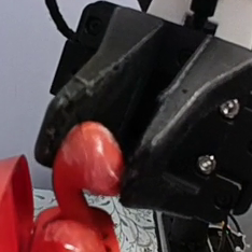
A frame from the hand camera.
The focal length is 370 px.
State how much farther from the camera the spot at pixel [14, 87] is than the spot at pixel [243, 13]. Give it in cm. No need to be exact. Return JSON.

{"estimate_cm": 59}

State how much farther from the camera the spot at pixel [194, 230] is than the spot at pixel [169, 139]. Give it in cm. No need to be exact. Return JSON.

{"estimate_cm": 49}

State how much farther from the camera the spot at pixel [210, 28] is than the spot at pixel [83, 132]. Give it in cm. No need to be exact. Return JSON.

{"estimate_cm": 8}

